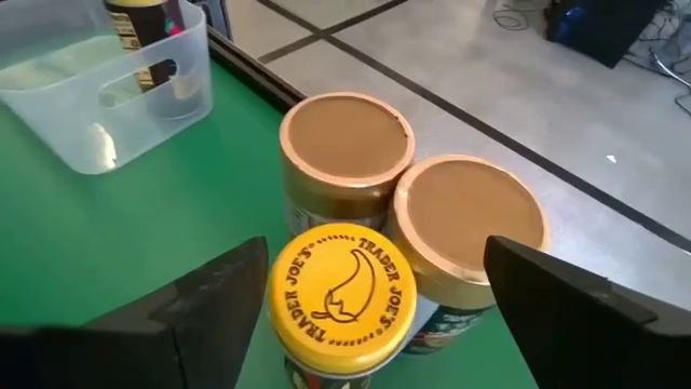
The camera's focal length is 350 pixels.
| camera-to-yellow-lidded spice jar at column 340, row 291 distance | 0.112 m |
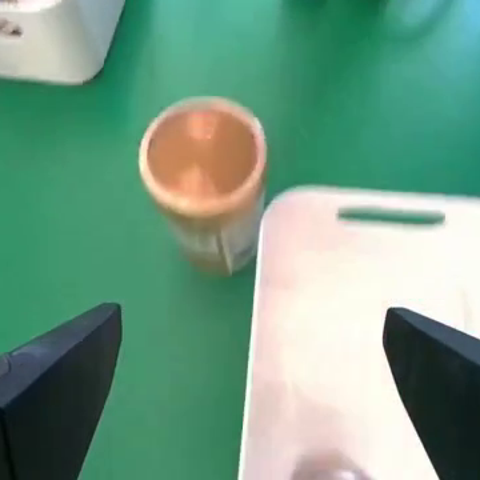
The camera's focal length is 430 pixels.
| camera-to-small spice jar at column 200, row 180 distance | 0.214 m |
